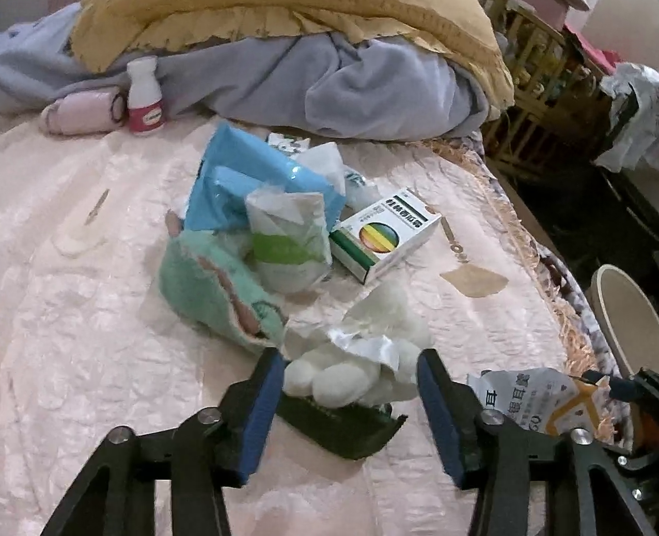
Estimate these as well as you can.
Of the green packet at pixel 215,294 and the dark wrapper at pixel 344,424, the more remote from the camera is the green packet.
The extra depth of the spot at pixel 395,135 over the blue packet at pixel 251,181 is 6 in.
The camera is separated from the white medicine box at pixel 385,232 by 11 in.
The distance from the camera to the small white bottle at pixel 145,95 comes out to 13 in.
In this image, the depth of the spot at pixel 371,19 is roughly 12 in.
